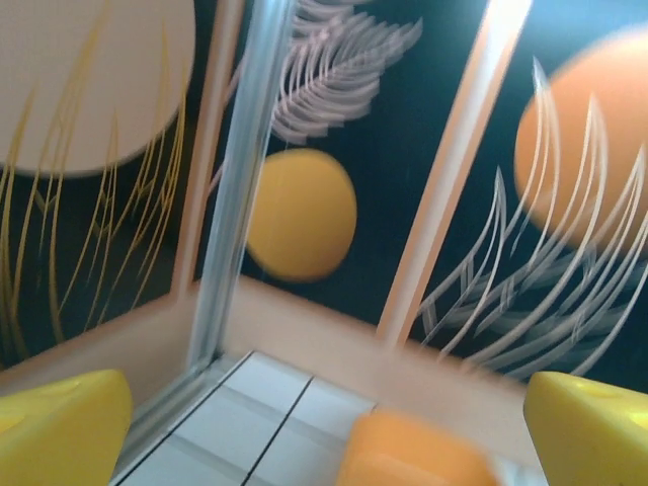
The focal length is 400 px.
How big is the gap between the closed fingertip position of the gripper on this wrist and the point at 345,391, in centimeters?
51.9

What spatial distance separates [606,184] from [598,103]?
86 mm

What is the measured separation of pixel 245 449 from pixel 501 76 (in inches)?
19.51

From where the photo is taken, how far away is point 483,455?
43.3 centimetres

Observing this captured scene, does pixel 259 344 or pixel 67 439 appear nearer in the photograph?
pixel 67 439

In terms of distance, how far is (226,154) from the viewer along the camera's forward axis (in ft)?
1.674

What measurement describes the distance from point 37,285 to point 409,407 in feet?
1.521

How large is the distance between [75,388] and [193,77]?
0.398 m

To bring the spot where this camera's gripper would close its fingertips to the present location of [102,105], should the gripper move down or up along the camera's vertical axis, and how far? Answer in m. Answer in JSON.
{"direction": "up", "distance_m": 0.148}

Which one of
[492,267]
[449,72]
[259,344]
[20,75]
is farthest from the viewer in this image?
[259,344]

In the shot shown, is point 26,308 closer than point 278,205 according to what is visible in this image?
Yes

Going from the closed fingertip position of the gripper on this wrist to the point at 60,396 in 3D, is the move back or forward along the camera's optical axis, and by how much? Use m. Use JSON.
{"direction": "back", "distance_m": 0.017}

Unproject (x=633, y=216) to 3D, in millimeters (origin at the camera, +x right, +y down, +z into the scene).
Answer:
(335, -31, 427)

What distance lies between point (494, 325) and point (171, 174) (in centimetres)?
42.1

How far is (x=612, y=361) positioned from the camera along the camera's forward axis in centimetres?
46.2

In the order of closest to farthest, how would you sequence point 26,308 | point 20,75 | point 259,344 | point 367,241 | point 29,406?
1. point 29,406
2. point 20,75
3. point 26,308
4. point 367,241
5. point 259,344

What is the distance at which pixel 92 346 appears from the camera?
0.399 metres

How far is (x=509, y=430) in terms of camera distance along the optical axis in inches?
20.28

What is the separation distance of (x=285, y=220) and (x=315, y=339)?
0.177m

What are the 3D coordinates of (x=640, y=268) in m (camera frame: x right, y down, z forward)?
(0.350, 0.026, 0.435)

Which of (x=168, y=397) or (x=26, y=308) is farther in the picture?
(x=168, y=397)

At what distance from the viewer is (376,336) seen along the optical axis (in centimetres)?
54.8

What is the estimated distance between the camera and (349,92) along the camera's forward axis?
1.603ft

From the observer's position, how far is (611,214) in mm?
433

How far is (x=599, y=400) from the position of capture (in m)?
0.075

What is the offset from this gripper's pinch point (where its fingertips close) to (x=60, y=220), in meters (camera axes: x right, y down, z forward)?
(-0.214, -0.055, 0.228)

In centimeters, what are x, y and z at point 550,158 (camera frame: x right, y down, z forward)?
(25.2, -9.6, 43.9)
